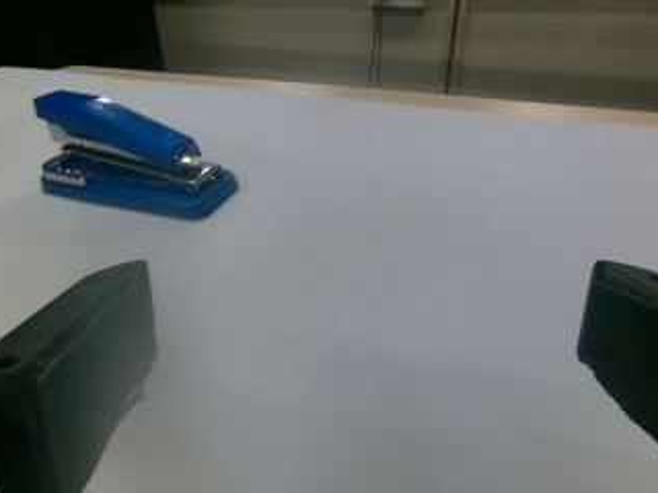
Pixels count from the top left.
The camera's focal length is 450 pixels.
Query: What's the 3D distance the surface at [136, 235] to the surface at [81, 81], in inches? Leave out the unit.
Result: 14.3
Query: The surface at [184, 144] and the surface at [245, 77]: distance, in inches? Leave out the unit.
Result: 57.5
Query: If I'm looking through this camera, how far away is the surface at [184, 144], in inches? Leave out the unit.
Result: 10.6
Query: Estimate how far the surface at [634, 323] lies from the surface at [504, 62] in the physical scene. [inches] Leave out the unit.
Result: 58.9
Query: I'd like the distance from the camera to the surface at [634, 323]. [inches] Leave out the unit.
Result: 2.9
